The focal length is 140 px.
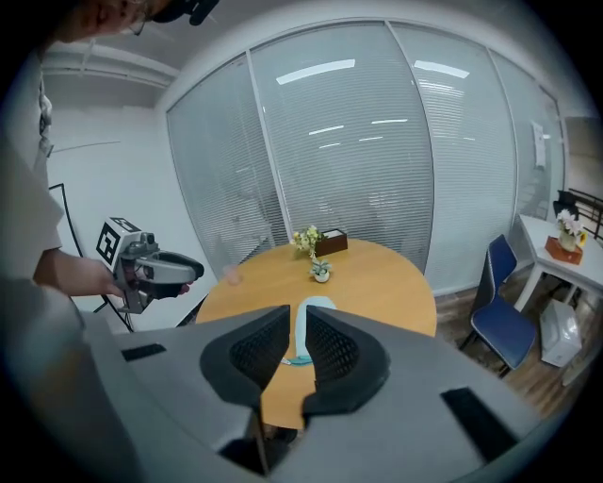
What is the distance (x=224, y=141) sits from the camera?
93.5 centimetres

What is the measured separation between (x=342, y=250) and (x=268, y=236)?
64.5 centimetres

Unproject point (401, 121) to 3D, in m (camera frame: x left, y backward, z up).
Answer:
(-0.657, -0.641, 0.755)

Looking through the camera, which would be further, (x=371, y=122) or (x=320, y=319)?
(x=371, y=122)

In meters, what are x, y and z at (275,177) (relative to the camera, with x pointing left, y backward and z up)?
(0.174, -0.973, 0.437)

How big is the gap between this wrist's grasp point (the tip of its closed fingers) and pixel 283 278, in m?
0.59

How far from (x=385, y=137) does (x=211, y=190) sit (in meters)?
1.43

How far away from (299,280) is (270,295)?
145 mm

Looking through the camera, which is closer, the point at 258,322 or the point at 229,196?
the point at 258,322

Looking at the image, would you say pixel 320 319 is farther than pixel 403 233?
No

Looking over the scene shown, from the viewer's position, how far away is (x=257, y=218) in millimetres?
1143

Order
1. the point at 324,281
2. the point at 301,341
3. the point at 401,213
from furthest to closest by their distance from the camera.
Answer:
1. the point at 401,213
2. the point at 324,281
3. the point at 301,341

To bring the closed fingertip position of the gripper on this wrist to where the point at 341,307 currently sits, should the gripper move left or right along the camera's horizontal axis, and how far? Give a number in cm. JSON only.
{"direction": "right", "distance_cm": 15.1}

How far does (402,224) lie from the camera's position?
0.91m

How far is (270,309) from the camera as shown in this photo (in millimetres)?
100

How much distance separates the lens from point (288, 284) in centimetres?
62.6

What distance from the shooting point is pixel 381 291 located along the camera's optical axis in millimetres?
471

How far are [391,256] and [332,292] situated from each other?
391 millimetres

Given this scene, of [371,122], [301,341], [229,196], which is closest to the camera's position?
[301,341]

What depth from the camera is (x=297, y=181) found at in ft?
3.17

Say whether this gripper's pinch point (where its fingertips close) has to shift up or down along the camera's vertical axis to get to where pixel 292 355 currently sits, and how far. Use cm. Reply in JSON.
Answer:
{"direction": "down", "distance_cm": 26.5}

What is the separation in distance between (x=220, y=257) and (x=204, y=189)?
0.73 m

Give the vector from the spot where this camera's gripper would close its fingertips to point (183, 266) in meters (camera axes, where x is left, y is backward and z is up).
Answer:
(0.178, -0.080, 0.009)

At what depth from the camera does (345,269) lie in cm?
64.6

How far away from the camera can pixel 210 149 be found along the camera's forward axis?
0.98 meters

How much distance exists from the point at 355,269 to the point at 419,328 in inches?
14.41

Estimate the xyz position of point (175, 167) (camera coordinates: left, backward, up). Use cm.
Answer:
(130.5, -112.2, 74.7)
